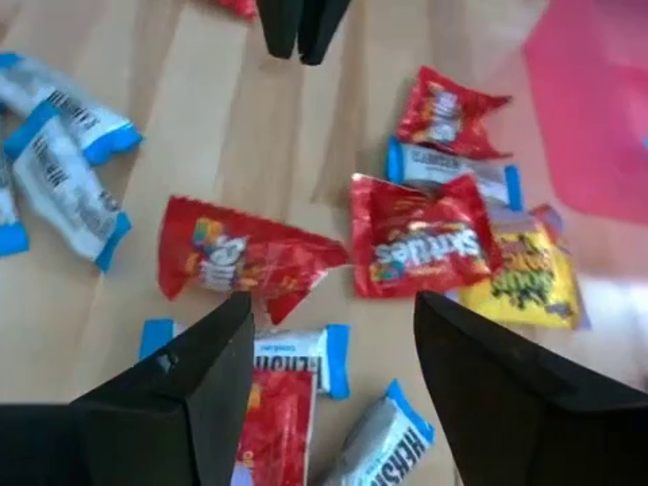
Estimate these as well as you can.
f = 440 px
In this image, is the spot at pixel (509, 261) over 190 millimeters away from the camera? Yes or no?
Yes
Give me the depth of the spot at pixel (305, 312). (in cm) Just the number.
21.8
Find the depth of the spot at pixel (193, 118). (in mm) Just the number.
251
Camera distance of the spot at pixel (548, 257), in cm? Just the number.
25.1
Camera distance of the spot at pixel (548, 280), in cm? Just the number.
24.5
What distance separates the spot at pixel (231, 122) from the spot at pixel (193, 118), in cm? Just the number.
2.2
